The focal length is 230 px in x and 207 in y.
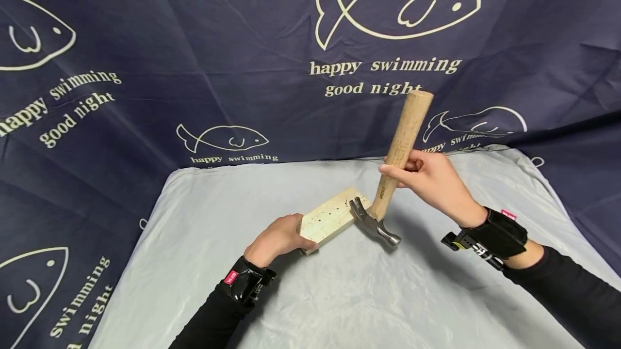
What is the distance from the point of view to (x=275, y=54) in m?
0.390

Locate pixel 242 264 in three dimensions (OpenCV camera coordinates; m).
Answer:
(-0.112, 0.157, 0.354)

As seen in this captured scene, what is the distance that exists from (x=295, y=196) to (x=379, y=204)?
0.843ft

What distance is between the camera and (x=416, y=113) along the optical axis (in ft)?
1.036

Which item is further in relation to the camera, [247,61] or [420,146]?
[420,146]

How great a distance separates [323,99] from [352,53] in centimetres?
10.6

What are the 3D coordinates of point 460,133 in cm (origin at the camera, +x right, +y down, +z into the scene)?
(39.7, -12.4, 61.3)

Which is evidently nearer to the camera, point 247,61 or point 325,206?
point 247,61

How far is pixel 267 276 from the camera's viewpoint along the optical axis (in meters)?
0.375

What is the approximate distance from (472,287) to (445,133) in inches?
15.91

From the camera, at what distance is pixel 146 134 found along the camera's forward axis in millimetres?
573

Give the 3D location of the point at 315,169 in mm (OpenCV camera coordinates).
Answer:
(5, -15, 681)

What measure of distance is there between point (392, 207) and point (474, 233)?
0.924ft

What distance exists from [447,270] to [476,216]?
238 millimetres

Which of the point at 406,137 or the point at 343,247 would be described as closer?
the point at 406,137

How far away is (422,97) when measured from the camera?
11.93 inches

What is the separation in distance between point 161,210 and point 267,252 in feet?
1.363

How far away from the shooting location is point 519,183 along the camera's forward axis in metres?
0.589

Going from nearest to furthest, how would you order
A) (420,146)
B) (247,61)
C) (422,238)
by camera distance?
(247,61) → (422,238) → (420,146)

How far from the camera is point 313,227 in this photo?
20.17 inches

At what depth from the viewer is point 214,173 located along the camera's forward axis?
0.683m

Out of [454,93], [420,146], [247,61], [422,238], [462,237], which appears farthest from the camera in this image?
[420,146]

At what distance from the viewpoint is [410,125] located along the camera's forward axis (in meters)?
0.330
